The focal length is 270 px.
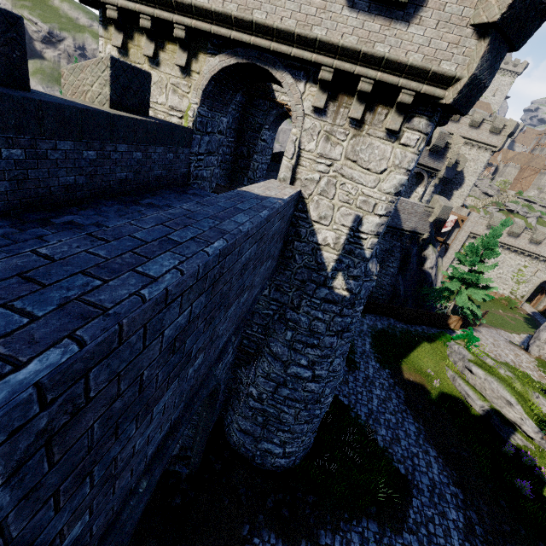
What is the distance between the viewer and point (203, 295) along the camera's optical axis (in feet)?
9.27

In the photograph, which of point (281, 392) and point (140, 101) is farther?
point (281, 392)

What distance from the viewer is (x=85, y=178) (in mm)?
5246

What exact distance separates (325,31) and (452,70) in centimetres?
297

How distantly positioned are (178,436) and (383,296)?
86.9ft

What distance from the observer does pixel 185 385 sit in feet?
11.2

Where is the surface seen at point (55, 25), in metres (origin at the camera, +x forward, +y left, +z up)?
(65.50, 52.30, 59.46)

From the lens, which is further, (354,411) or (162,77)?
(354,411)

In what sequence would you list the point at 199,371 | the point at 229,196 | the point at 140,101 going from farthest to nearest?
1. the point at 140,101
2. the point at 229,196
3. the point at 199,371

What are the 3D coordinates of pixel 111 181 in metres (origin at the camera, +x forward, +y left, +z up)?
(5.86, 3.47, 1.97)

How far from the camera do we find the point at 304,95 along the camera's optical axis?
726 centimetres

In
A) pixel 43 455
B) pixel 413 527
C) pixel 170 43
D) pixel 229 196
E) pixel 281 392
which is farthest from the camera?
pixel 413 527

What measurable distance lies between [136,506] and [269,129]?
16.0 metres

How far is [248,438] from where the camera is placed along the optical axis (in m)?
11.6

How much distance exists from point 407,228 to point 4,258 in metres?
28.5

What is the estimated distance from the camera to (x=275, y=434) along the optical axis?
11234 millimetres

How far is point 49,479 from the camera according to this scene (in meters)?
1.46

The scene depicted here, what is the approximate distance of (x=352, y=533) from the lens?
10344mm

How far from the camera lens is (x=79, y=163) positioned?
501cm

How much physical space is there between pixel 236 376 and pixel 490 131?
166 ft

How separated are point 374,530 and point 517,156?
9661 cm

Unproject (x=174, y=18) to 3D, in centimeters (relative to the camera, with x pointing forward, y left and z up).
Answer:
(694, 250, 647)
